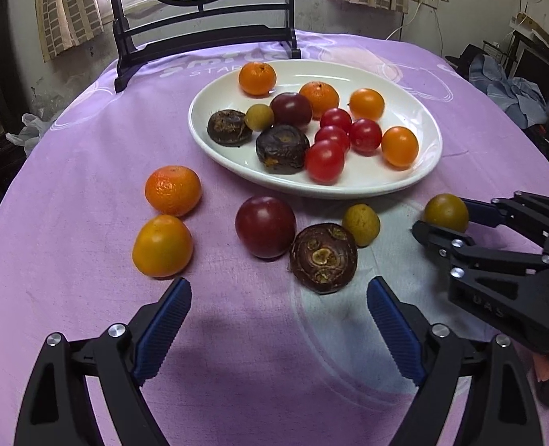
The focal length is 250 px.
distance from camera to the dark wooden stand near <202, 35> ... 37 cm
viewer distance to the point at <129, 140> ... 24 cm
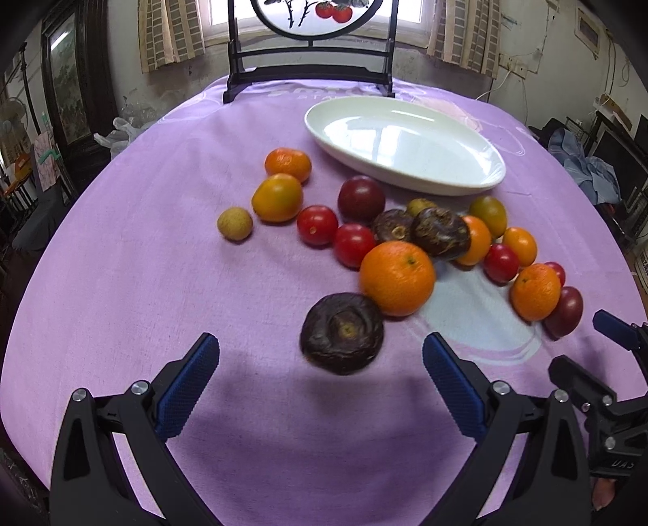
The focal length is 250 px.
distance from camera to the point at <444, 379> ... 9 cm
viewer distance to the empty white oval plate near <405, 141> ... 28 cm
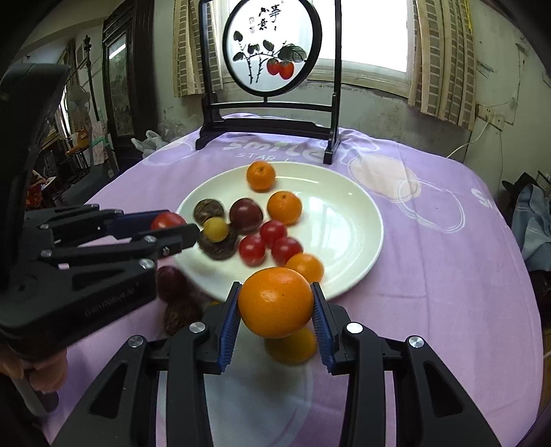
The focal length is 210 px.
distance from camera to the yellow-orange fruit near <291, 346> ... 14 cm
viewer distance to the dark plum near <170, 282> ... 18 cm
